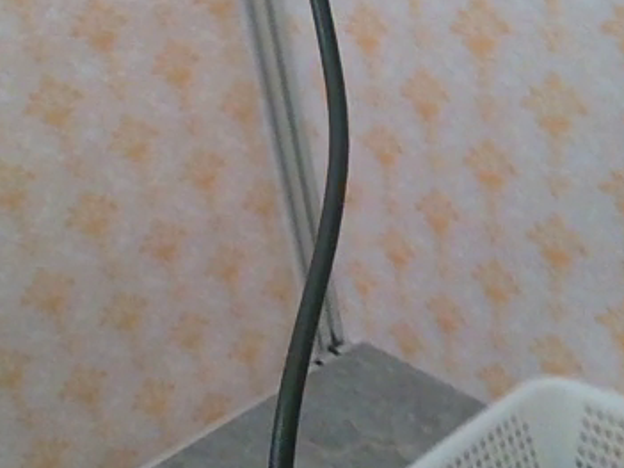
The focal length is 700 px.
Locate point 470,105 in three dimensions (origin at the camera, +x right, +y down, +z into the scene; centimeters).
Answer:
(14.3, -11.5, 64.2)

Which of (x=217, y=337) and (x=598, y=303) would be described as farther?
(x=217, y=337)

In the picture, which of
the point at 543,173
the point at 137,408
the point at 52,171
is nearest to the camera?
the point at 543,173

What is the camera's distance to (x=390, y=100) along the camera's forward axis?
2.364 feet

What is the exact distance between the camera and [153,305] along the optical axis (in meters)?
0.818

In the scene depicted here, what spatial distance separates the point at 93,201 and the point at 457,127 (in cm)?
38.7

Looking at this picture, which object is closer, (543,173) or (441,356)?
(543,173)

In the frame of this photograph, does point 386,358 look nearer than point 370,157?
No

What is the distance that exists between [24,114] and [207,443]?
0.412 metres

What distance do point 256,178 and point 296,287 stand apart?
167 millimetres

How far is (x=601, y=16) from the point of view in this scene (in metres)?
0.512

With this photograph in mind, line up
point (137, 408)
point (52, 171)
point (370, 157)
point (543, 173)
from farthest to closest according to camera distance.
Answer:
point (137, 408), point (370, 157), point (52, 171), point (543, 173)

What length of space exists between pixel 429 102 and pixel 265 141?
9.83 inches

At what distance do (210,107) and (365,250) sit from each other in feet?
0.820

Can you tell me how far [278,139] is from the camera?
0.853m

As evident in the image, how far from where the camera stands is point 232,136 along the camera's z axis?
2.724 feet

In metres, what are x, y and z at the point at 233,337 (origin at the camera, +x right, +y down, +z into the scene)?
(-0.102, 0.135, 0.898)

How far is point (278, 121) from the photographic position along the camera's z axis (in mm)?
843

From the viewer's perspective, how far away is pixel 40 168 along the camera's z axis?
70.4cm

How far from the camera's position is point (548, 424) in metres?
0.627

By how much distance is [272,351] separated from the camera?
943 mm

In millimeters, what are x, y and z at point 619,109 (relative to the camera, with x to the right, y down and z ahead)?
(228, -92, 527)

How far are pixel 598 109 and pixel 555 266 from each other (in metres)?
0.152
